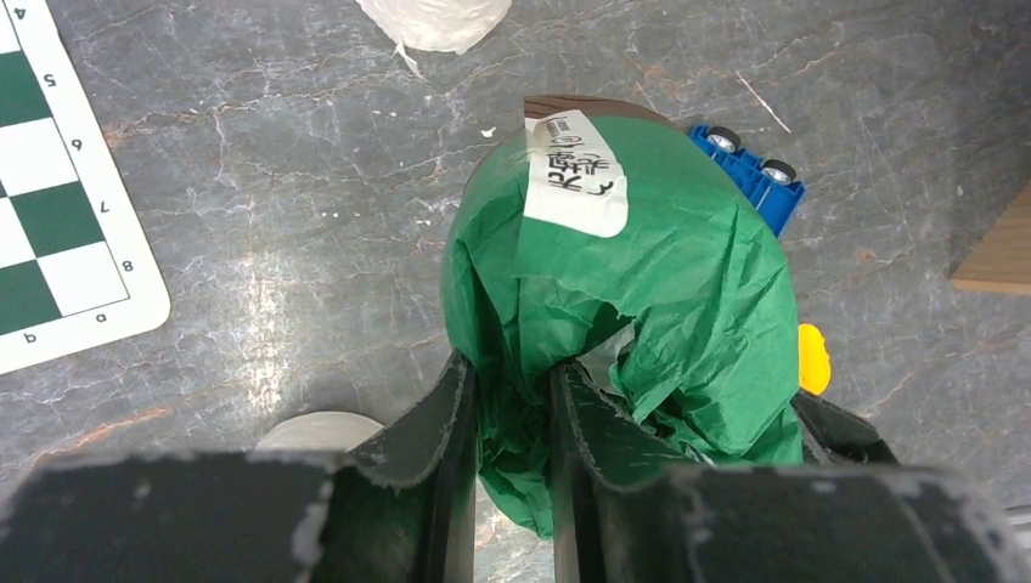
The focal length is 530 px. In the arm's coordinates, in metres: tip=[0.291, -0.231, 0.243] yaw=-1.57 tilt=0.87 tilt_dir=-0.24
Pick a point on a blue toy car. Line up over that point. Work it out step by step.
Blue toy car: pixel (767, 182)
Spot straight below the gripper: (516, 358)
Offset right in the picture ≈ 0.247 m
Offset up in the picture ≈ 0.090 m
Picture right, in the arm's axes = (cos(yaw), sin(yaw)) = (cos(-1.57), sin(-1.57)) = (0.001, -1.000)
Picture up, in the arm's axes = (-sin(yaw), cos(yaw)) = (1.000, 0.001)
Move = offset right × picture right + offset up × picture up = 0.247 × (0.001, -1.000) + 0.090 × (1.000, 0.001) = (0.090, -0.247) m
Goal = tip + move = (0.291, -0.231) + (0.090, -0.247) = (0.381, -0.478) m
Distance to move = √(0.090² + (-0.247)²) = 0.263 m
Lined up before moving (within 0.02 m)? 0.263 ≥ 0.02, so no
